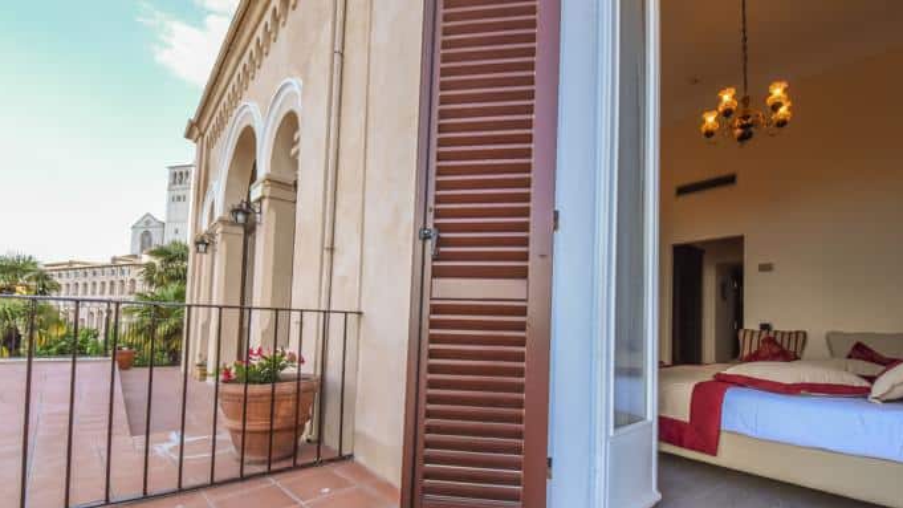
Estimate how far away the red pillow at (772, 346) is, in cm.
293.8
